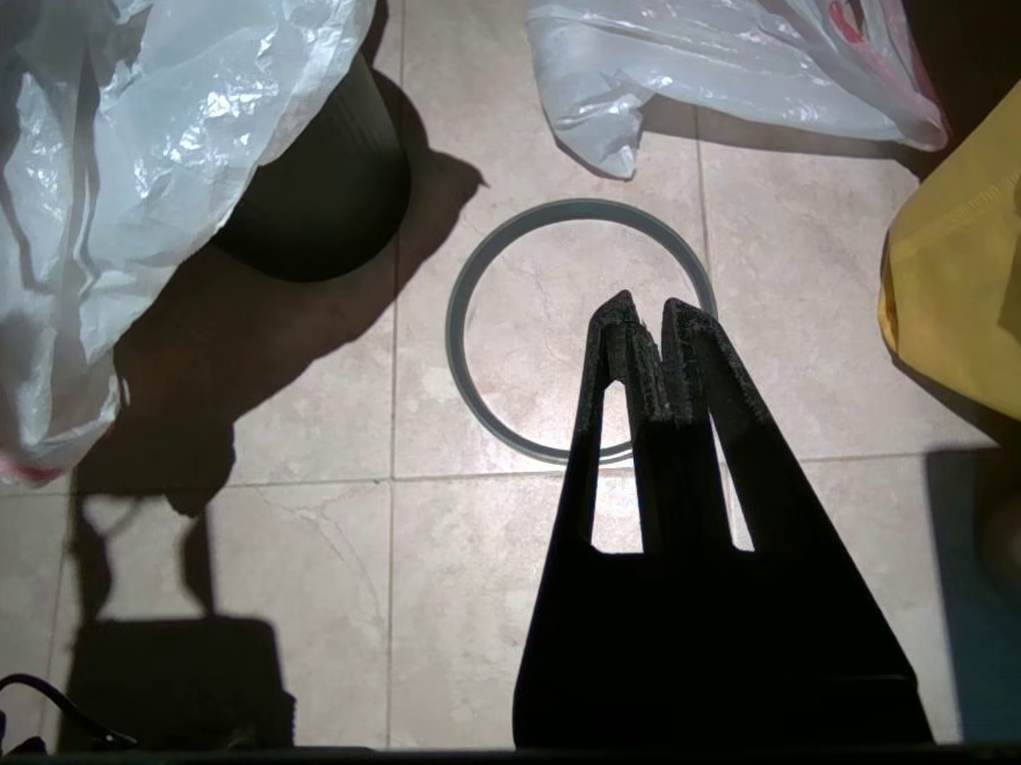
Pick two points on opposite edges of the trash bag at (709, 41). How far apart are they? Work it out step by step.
Physical size ≈ 34.5 cm
Opposite edges: (533, 58), (905, 23)
Size in pixels = √((905 - 533)² + (58 - 23)²) = 374 px
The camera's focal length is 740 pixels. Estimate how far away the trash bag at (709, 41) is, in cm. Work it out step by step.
Depth = focal length · physical size / size in pixels = 740 · 34.5 / 374 = 68.3 cm
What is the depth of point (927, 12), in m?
0.744
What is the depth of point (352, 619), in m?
0.640
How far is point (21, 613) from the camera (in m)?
0.650
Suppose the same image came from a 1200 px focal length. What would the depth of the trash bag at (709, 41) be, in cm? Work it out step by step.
Depth = focal length · physical size / size in pixels = 1200 · 34.5 / 374 = 110.7 cm
